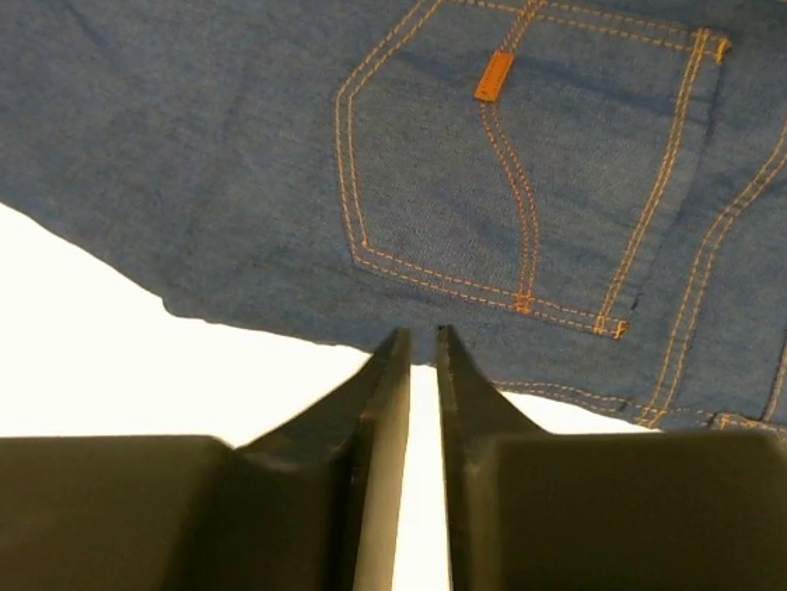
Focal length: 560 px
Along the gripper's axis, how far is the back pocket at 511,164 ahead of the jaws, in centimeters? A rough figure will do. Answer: 11 cm from the fingertips.
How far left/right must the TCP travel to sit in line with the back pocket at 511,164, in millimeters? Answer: Just about 35 mm right.
